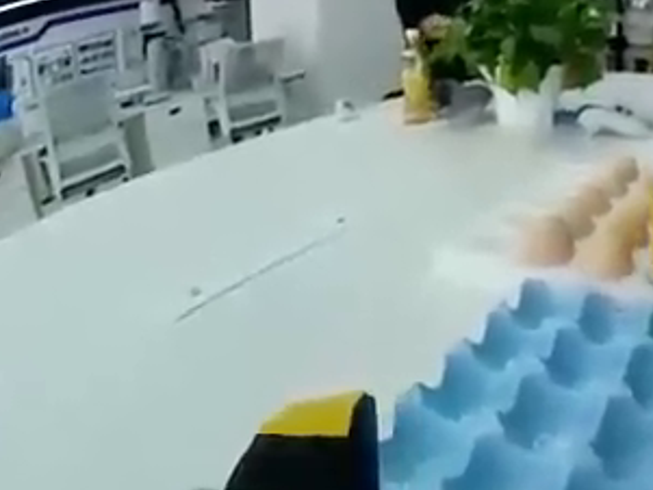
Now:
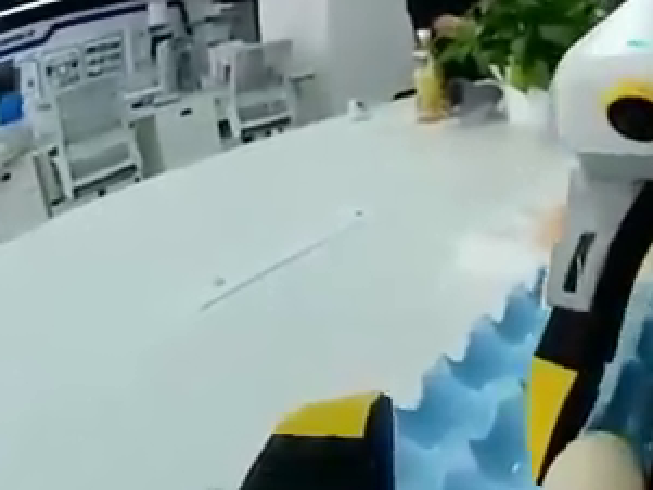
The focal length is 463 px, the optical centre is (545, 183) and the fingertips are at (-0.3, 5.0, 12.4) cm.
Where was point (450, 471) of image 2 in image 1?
out of view
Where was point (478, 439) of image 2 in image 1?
[452, 477]
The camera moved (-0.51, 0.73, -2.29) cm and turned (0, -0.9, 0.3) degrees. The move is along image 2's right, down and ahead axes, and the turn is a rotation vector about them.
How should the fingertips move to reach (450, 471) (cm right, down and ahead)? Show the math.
In image 1: out of view, so can't triangulate
Depth ≈ 17.3 cm
Right of the camera ≈ -4.2 cm
Down from the camera ≈ 12.7 cm
From the fingertips = (right, down, depth) - fingertips = (-4.2, 12.7, 17.3) - (-0.3, 5.0, 12.4) = (-3.9, 7.7, 4.9) cm
Between the fingers? no
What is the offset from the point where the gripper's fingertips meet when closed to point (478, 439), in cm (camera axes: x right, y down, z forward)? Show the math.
In image 1: (452, 477)
Lens distortion: too large to triangulate
Depth ≈ 19.4 cm
Right of the camera ≈ -3.2 cm
Down from the camera ≈ 12.1 cm
From the fingertips = (right, down, depth) - fingertips = (-3.2, 12.1, 19.4) - (-0.3, 5.0, 12.4) = (-2.9, 7.1, 7.0) cm
Between the fingers? no
